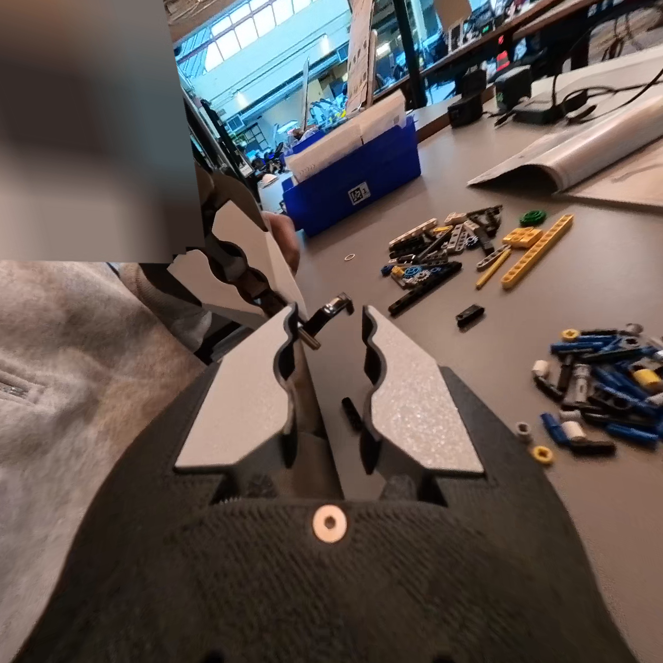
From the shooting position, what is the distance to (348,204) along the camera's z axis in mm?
575

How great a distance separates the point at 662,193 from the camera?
225mm

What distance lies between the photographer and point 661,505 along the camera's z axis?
11.1 cm

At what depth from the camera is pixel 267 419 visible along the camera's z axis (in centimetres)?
7.4

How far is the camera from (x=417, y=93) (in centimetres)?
146.1

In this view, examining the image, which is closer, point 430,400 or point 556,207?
point 430,400

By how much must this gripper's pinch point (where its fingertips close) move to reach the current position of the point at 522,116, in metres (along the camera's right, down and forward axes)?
(0.351, -0.380, 0.357)

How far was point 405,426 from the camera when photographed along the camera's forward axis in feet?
0.237

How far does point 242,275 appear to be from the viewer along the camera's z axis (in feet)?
0.773

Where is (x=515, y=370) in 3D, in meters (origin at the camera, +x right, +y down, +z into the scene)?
(0.118, 0.025, 0.179)

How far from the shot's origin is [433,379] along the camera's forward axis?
3.43 inches

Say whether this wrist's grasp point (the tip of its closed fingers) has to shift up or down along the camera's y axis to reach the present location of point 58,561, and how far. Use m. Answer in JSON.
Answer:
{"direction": "down", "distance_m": 0.126}

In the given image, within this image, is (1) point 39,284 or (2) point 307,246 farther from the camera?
(2) point 307,246

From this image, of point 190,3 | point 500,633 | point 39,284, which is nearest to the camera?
point 500,633

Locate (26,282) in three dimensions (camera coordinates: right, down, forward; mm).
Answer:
(-209, -33, 190)

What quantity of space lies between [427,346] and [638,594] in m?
0.156

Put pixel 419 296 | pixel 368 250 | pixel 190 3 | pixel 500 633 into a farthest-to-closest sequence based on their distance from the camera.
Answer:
pixel 190 3 > pixel 368 250 > pixel 419 296 > pixel 500 633

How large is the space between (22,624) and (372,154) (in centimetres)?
64.8

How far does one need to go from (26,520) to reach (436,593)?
0.628 ft

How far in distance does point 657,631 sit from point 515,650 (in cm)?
11.3

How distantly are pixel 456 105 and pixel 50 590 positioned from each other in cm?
97.5

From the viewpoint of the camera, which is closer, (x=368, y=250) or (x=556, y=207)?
(x=556, y=207)

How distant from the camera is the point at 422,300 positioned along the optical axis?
27.4 cm

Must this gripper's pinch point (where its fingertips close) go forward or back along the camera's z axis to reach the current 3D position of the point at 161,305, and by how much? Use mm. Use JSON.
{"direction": "forward", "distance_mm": 142}

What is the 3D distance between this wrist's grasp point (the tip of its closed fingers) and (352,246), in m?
0.339

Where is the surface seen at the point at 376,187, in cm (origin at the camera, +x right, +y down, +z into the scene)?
(9.2, -29.2, 56.6)

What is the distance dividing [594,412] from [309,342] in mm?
149
